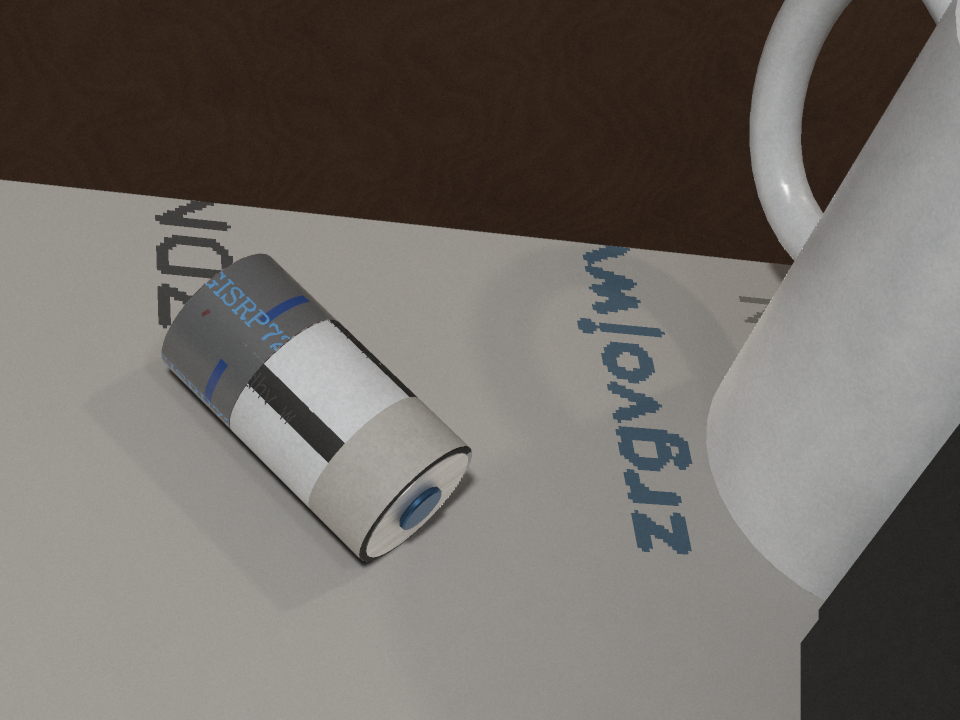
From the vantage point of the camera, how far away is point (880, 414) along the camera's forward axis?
358 mm

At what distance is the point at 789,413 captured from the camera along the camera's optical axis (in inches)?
14.80

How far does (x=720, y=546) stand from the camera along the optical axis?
0.39 metres

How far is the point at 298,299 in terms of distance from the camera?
0.37 metres

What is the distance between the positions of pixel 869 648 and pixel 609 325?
0.309 feet

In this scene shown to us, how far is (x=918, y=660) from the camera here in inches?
12.95

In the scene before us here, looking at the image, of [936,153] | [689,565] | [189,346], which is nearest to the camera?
[936,153]

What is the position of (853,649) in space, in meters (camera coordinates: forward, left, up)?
(0.357, -0.061, -0.048)

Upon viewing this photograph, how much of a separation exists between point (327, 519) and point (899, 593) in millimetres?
93

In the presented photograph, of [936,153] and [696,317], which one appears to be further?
[696,317]

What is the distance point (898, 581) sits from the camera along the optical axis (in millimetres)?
345

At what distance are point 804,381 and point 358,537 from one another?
8.1cm

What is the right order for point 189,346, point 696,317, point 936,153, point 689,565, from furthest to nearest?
point 696,317 → point 689,565 → point 189,346 → point 936,153

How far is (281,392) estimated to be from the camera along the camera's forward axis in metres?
0.36

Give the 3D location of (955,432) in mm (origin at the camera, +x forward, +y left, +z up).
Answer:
(348, -76, -12)

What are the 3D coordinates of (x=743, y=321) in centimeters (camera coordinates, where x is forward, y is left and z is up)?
(42.9, -5.2, 0.8)

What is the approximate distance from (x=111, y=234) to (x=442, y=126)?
1.135 ft

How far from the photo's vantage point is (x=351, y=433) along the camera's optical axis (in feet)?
1.16

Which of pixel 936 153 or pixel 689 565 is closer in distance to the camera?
pixel 936 153

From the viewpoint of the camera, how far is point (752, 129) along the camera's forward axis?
41.2 centimetres

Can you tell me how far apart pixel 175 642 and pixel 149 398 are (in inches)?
1.91

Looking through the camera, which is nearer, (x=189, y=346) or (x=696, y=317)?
(x=189, y=346)

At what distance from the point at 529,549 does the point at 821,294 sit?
6.7 cm
